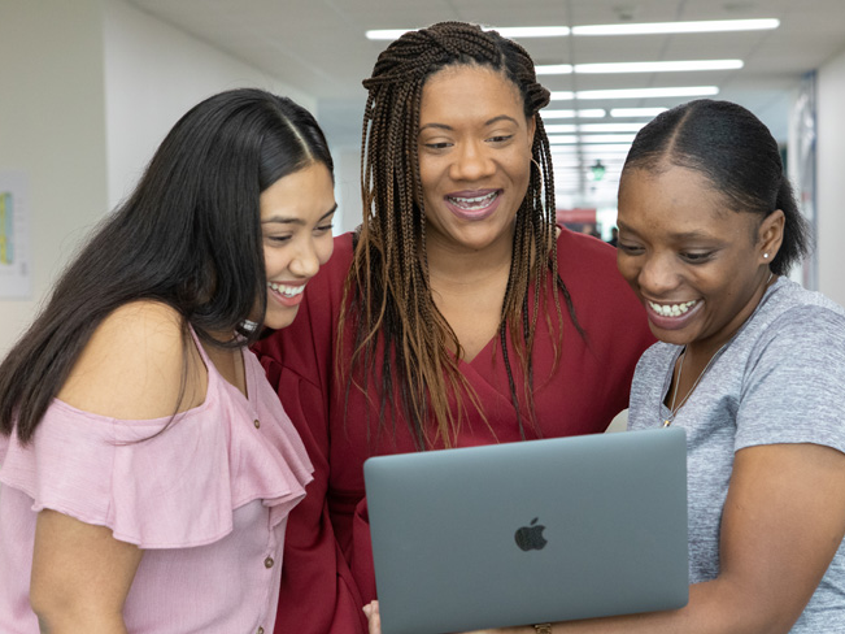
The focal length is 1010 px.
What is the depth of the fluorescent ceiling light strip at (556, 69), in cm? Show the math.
Edges: (535, 70), (573, 69)
Actual size ≈ 32.9 cm
Size in the image = √((573 - 535)² + (70 - 69)²) = 38 px
Depth = focal length · actual size / size in the image = 1010 · 32.9 / 38 = 874.4 cm
